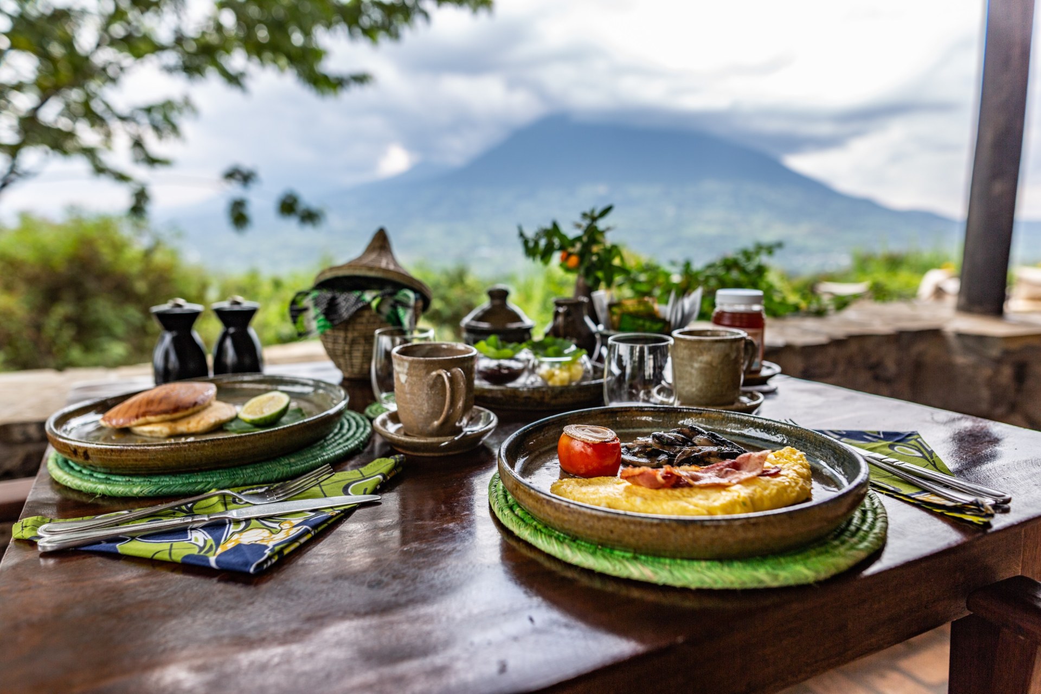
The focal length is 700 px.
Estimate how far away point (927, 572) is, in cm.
47.9
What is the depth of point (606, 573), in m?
0.454
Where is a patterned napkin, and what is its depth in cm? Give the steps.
Pixel: (239, 534)
Edge pixels: (14, 537), (399, 468)
Size in the image = √((399 - 14)² + (537 - 468)²) = 391 px
Real size ≈ 28.6 cm
Distance = focal length · real size / size in the image = 700 · 28.6 / 391 = 51.2 cm
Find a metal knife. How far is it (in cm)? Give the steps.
Pixel: (199, 519)
Edge pixels: (37, 544), (377, 497)
Size in the image = √((377 - 37)² + (544 - 497)²) = 343 px
Real size ≈ 26.0 cm
Distance = focal length · real size / size in the image = 700 · 26.0 / 343 = 53.1 cm
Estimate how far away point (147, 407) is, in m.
0.739
